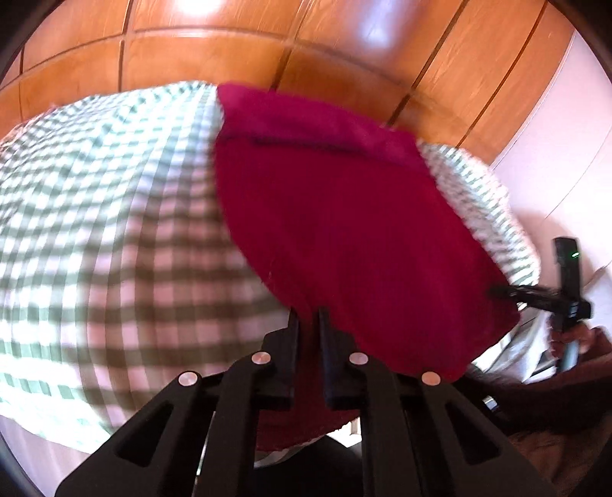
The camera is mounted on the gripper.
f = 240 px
**Question:** From point (272,152), how far is the crimson garment seen at (344,214)?
**Answer:** 12.1 centimetres

**Question:** How do point (272,152) and point (198,240) compare, which is closer to the camera?
**Answer:** point (198,240)

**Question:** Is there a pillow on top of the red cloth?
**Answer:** No, there is no pillow on top of the red cloth.

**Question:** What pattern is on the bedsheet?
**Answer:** Green and white checks

**Question:** The crimson garment seen at (344,214) closer than point (171,304)?
**Answer:** no

**Question:** How far does point (493,338) lie from the point of view of this shot?
**Answer:** 19.9 centimetres

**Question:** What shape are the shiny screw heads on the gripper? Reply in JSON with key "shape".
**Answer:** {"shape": "round"}

